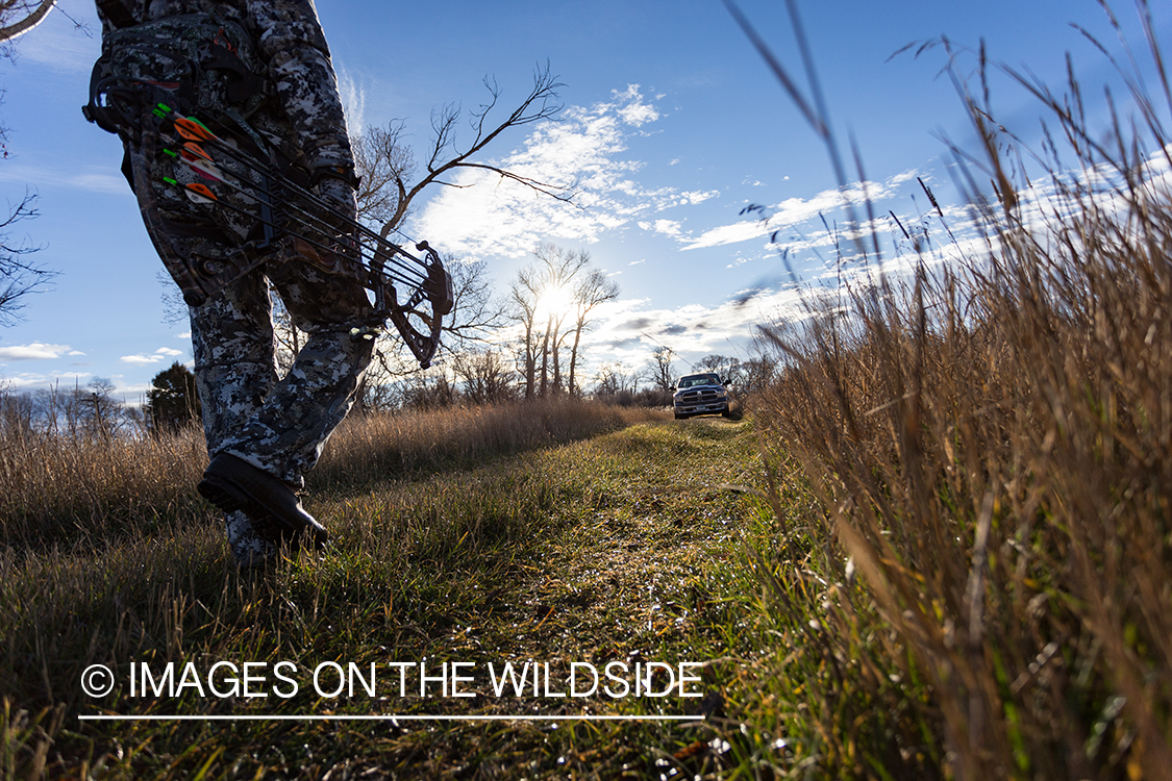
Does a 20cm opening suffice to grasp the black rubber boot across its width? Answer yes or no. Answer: yes
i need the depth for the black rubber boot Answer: 115.4cm
